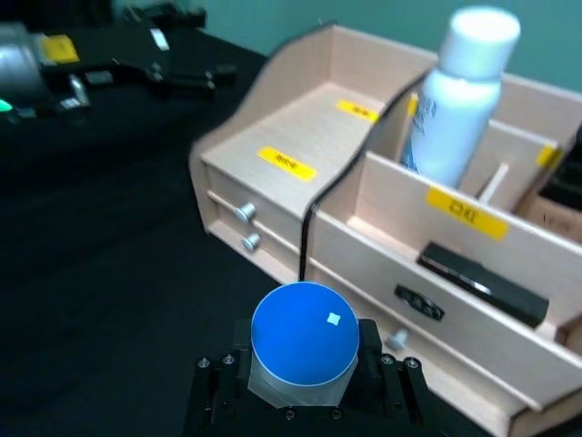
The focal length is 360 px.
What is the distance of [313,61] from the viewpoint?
1.095ft

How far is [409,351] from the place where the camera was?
9.84 inches

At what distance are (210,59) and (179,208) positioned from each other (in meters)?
0.364

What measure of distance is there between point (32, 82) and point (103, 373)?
0.216 m

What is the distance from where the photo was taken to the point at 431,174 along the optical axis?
23.7 centimetres

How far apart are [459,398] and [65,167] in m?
0.436

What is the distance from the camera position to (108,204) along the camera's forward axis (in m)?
0.357

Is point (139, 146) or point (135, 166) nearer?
point (135, 166)

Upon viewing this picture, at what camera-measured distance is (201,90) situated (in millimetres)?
302

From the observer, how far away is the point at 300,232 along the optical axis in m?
0.250

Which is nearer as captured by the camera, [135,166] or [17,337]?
[17,337]

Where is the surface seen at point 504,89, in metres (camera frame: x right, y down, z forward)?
(0.164, -0.098, 0.269)

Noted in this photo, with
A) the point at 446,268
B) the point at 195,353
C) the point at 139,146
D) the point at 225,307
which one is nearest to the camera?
the point at 446,268

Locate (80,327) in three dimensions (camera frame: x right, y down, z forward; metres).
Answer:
(-0.156, 0.081, 0.266)

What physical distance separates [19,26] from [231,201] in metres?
0.201

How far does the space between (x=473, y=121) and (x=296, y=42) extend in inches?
6.64

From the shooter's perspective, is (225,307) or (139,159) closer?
(225,307)

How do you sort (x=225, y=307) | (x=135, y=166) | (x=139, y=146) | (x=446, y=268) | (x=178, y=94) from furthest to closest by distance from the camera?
(x=139, y=146) → (x=135, y=166) → (x=178, y=94) → (x=225, y=307) → (x=446, y=268)

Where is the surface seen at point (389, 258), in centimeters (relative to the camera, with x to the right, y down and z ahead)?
(5.8, 2.2, 20.4)

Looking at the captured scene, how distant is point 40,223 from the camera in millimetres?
339

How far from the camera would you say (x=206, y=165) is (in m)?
0.284

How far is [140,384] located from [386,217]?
0.680 ft

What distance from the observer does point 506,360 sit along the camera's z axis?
0.621ft
